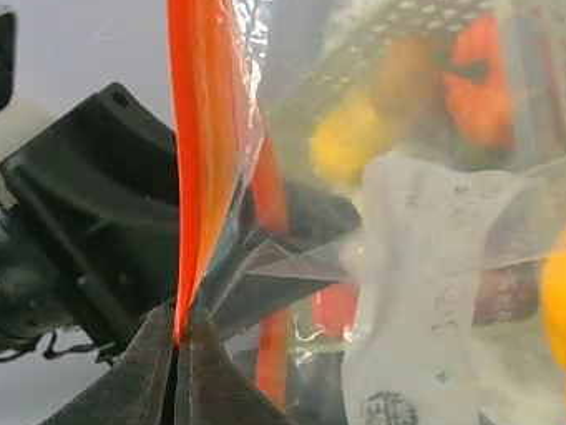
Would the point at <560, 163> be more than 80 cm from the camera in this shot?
nope
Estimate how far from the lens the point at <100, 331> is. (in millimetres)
247 mm
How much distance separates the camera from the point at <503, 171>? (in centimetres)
34.5 cm
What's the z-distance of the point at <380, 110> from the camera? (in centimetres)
37.7 cm
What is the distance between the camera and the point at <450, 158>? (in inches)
14.1 in
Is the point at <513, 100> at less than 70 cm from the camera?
yep
